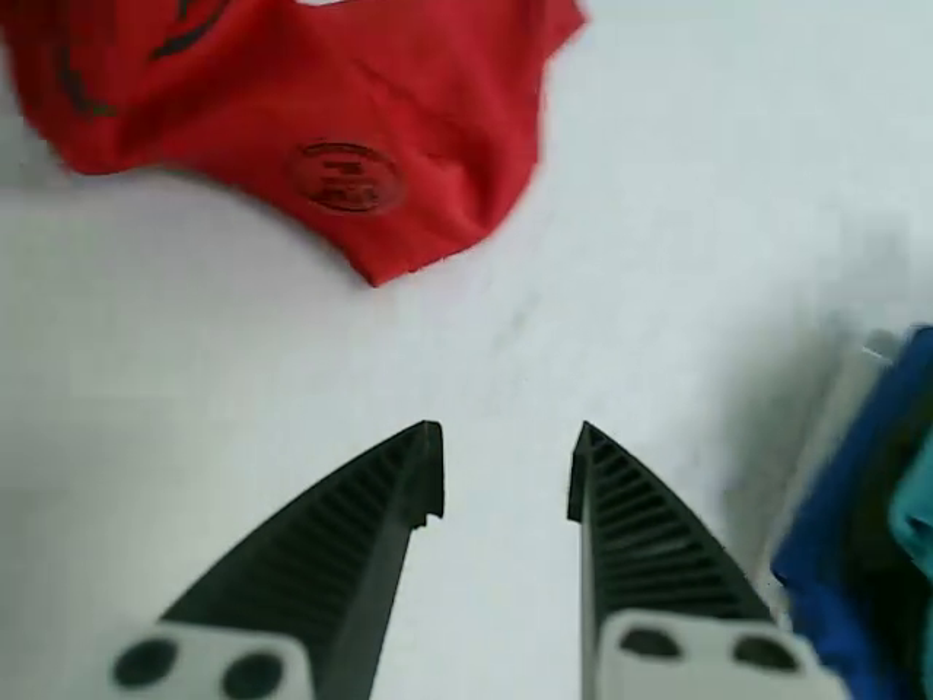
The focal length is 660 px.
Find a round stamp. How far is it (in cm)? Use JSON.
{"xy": [338, 172], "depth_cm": 20.3}
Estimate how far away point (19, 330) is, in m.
0.190
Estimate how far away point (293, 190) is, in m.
0.207
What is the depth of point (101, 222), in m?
0.199
